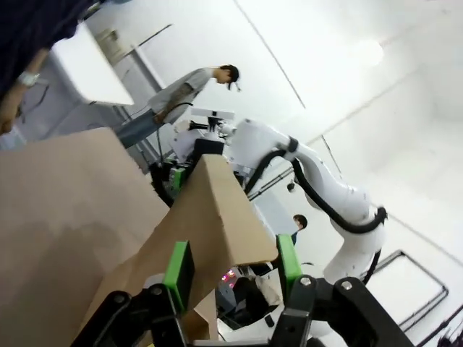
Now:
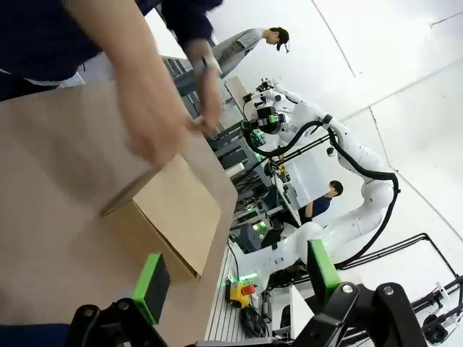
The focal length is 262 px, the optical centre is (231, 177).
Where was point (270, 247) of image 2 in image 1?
[263, 322]
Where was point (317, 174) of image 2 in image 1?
[280, 210]
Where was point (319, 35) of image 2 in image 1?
[266, 68]
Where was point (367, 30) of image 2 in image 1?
[314, 58]
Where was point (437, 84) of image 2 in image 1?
[388, 103]
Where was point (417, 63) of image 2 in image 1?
[367, 84]
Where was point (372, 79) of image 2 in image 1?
[322, 107]
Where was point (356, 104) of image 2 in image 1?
[308, 134]
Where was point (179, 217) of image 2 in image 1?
out of view
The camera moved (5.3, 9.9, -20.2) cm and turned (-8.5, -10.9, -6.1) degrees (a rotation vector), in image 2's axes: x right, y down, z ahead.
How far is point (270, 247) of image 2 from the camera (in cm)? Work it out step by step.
In image 1: (263, 322)
Lens distortion: too large to triangulate
Depth by eye ≈ 104.3 cm
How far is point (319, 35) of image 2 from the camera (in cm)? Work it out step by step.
In image 1: (266, 68)
Lens distortion: too large to triangulate
Depth by eye ≈ 345.5 cm
